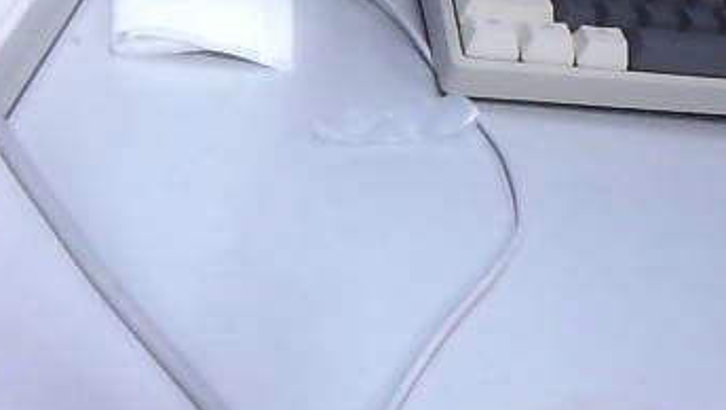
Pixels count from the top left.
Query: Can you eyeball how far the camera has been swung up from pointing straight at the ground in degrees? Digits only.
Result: 49
